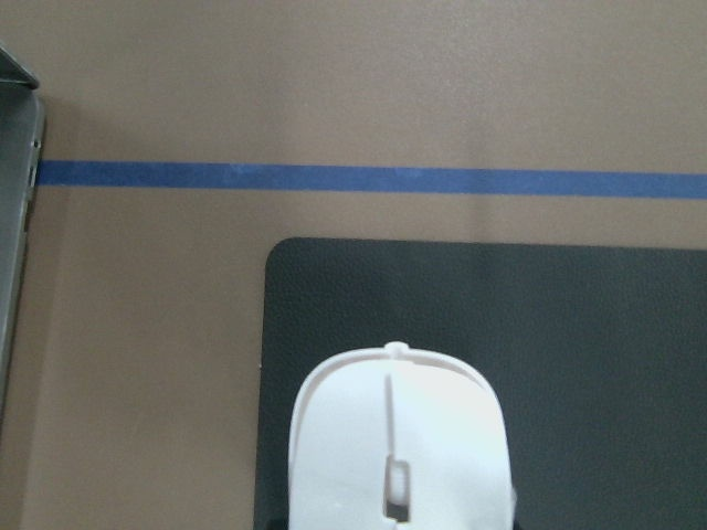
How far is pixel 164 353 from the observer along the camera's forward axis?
0.611 ft

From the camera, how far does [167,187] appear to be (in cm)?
19.1

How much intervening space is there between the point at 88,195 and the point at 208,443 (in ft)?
0.33

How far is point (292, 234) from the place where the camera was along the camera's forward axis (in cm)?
19.0

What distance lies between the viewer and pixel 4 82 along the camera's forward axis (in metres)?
0.19

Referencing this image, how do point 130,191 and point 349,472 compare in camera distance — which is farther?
point 130,191

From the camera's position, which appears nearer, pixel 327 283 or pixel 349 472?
pixel 349 472

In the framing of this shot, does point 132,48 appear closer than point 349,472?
No

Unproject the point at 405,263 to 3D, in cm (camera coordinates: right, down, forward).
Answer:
(1.9, -0.1, 18.9)

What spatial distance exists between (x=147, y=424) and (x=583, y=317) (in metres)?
0.16

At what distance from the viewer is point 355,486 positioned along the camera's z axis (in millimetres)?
140

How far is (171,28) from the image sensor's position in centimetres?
19.6

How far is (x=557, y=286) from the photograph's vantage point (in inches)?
7.42

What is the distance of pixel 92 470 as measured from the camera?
0.18m

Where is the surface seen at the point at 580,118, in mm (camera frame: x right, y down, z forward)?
(86, -56, 194)

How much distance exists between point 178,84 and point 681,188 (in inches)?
7.63

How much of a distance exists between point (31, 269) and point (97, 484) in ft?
0.27

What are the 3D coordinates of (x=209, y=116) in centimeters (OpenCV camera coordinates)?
(-5.4, -5.7, 19.4)

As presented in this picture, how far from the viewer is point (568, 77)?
0.642 ft

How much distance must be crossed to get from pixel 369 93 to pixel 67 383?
6.07 inches

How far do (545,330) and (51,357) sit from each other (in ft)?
0.59
